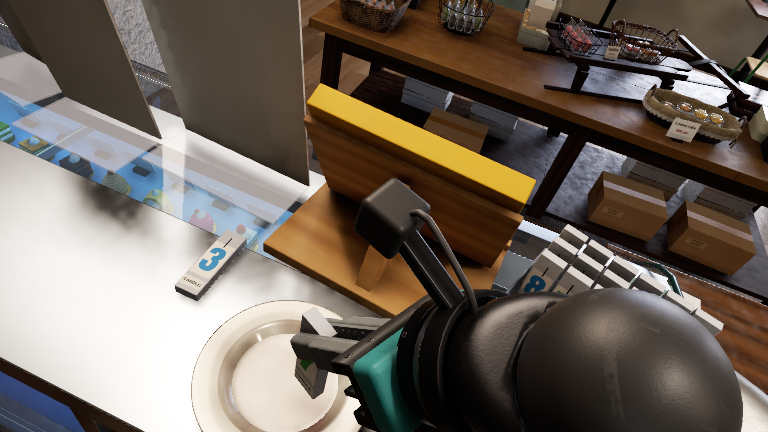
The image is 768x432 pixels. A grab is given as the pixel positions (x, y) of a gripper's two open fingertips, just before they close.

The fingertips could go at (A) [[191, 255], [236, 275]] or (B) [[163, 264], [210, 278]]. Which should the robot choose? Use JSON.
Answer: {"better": "A", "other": "finger_hits_object"}

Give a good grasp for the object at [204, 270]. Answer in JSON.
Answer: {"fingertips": [[194, 257], [232, 274]]}

